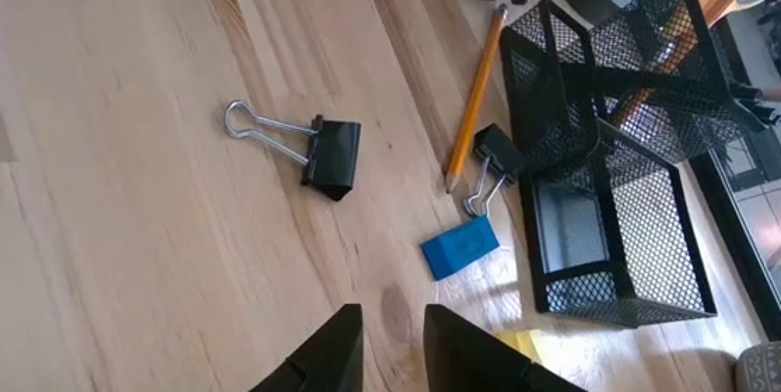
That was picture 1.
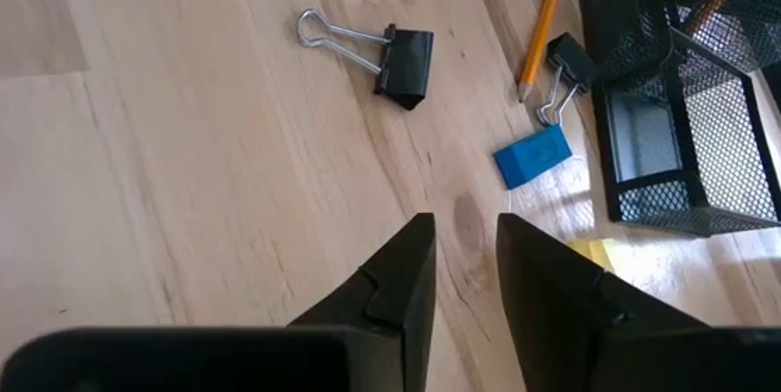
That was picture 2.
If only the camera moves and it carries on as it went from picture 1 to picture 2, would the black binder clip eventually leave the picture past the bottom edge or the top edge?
the top edge
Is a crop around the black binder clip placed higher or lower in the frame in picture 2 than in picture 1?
higher
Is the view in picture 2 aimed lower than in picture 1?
yes
